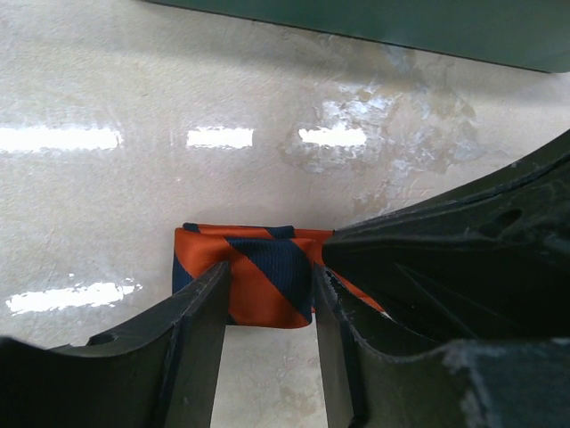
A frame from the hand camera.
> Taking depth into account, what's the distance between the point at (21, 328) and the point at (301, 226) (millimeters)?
137 mm
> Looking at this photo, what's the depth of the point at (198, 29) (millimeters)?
166 mm
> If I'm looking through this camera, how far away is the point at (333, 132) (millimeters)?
188 mm
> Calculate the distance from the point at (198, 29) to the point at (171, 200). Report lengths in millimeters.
83 mm
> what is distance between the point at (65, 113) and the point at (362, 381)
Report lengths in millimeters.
164 mm
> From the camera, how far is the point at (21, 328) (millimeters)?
153 mm
